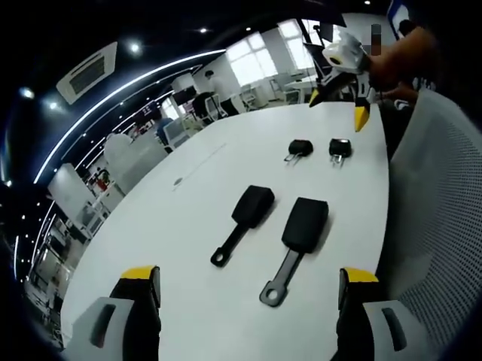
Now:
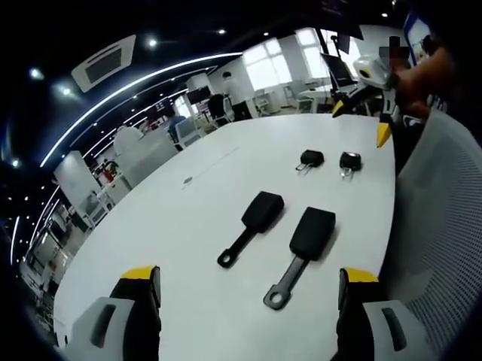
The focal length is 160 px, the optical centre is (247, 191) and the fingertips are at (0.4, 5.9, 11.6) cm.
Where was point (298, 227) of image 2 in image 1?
[290, 219]
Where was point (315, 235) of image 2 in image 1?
[308, 226]
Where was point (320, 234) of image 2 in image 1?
[313, 225]
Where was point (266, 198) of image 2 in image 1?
[255, 192]
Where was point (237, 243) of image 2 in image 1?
[229, 240]
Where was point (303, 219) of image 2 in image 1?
[294, 211]
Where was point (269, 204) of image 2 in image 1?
[258, 198]
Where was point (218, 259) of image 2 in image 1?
[211, 259]
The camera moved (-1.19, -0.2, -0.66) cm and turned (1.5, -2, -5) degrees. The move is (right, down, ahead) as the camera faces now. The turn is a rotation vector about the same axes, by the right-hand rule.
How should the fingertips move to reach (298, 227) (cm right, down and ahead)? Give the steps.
In image 1: (290, 219)
Lens distortion: small
Corrected for the turn = (290, 219) rotated by (-1.5, 2, 5) degrees = (293, 228)
Disparity in x = 293 − 298 = -5 px, too small to triangulate
Depth ≈ 22.2 cm
Right of the camera ≈ 7.5 cm
Down from the camera ≈ 5.3 cm
Offset = (right, down, depth) − fingertips = (7.5, 5.3, 22.2) − (0.4, 5.9, 11.6) = (7.1, -0.6, 10.6) cm
Between the fingers? no
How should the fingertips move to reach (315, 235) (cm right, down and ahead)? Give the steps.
In image 1: (308, 226)
Lens distortion: small
Corrected for the turn = (308, 226) rotated by (-1.5, 2, 5) degrees = (311, 236)
Disparity in x = 311 − 315 = -4 px, too small to triangulate
Depth ≈ 20.0 cm
Right of the camera ≈ 9.3 cm
Down from the camera ≈ 6.0 cm
Offset = (right, down, depth) − fingertips = (9.3, 6.0, 20.0) − (0.4, 5.9, 11.6) = (8.9, 0.1, 8.4) cm
Between the fingers? no
